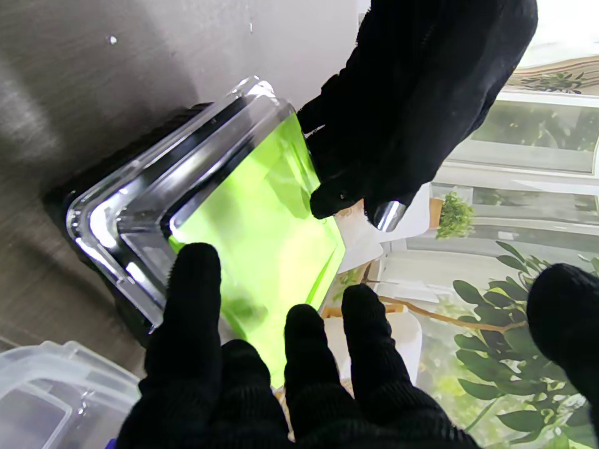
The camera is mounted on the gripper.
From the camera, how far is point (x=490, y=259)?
0.507 meters or so.
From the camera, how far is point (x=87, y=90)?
0.182 meters or so.
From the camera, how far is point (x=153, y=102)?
0.223 meters or so.
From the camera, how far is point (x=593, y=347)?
0.061 meters or so.
